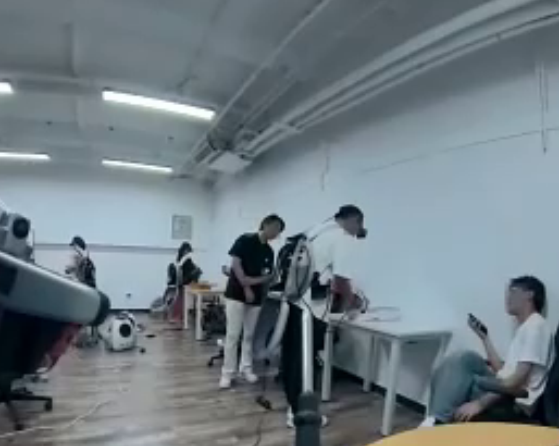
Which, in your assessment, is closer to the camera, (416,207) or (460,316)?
(460,316)

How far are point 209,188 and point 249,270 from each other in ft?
13.80

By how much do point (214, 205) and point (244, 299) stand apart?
165.30 inches

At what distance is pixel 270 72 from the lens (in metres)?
4.05

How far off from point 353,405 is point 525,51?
3.09m

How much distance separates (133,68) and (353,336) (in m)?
4.28

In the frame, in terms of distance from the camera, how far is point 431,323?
226.7 cm

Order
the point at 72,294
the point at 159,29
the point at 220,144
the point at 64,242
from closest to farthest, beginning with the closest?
the point at 72,294, the point at 159,29, the point at 220,144, the point at 64,242

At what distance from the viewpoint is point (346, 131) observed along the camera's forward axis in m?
3.75

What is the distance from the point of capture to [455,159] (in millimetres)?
2402

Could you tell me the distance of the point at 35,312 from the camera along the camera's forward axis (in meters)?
0.19

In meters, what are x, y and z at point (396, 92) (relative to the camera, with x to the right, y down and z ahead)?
(1.113, -1.326, 3.140)

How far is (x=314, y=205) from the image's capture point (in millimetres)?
4078

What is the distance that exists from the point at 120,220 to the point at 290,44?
15.174 ft

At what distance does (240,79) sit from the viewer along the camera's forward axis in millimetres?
4442

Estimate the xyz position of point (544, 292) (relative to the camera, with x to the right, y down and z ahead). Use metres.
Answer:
(1.545, 0.323, 1.524)

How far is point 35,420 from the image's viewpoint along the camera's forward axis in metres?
1.75

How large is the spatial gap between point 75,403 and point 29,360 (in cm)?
268.4

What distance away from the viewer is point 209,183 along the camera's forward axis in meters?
6.98

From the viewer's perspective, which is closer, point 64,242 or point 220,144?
point 220,144

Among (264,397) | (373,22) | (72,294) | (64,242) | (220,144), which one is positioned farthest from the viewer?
(64,242)

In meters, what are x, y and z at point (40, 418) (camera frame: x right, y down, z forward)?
(-1.763, 1.257, 1.791)

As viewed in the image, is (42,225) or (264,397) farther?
(42,225)
